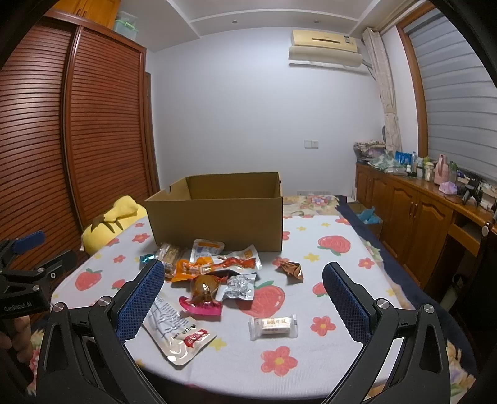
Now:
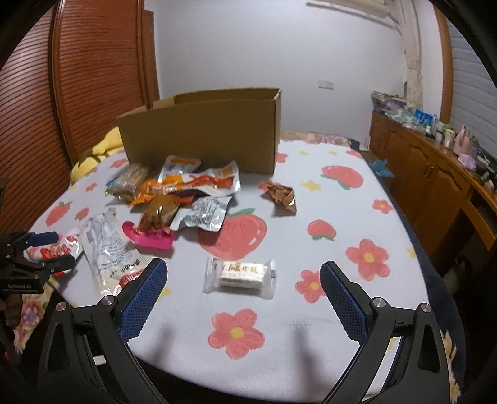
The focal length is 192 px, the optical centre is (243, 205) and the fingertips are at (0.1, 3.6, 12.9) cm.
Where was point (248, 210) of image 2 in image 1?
[269, 282]
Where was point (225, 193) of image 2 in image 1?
[250, 271]
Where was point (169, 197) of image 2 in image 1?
[210, 277]
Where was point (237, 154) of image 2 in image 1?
[252, 238]
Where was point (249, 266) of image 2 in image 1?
[280, 319]
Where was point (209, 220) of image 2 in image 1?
[245, 293]
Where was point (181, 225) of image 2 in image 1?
[223, 297]
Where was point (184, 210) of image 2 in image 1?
[222, 286]
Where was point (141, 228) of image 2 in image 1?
[193, 301]
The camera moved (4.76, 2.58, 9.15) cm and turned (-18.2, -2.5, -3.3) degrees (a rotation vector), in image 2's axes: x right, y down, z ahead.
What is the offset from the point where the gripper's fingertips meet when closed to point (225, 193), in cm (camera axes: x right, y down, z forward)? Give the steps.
Match in image 1: (250, 271)
Lens distortion: small
Corrected for the turn = (250, 271) rotated by (18.2, 2.5, 3.3) degrees = (256, 208)
Parallax in x = 256 - 225 = 31 px
Pixels from centre = 256 - 243 = 13 px
Depth = (focal length * move right - pixels from centre * move ahead) / parallax = (192 * 4.76 - 13 * 9.15) / 31 = (913.92 - 118.95) / 31 = 794.97 / 31 = 25.6 cm
Right of the camera = (x - centre x) * depth / focal length = (225 - 243) * 25.6 / 192 = -2.4 cm
Down from the camera = (y - centre y) * depth / focal length = (193 - 205) * 25.6 / 192 = -1.6 cm
Offset = (right, down, depth) - fingertips = (-2.4, -1.6, 25.6) - (0.1, 3.6, 12.9) = (-2.5, -5.2, 12.7) cm
Would the fingertips close on that exact spot? no
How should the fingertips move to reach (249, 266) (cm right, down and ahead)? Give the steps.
Match in image 1: (280, 319)
Lens distortion: too large to triangulate
Depth by eye ≈ 16.0 cm
Right of the camera ≈ 0.6 cm
Down from the camera ≈ 5.3 cm
Offset = (right, down, depth) - fingertips = (0.6, 5.3, 16.0) - (0.1, 3.6, 12.9) = (0.5, 1.7, 3.1) cm
Would the fingertips close on that exact spot? no
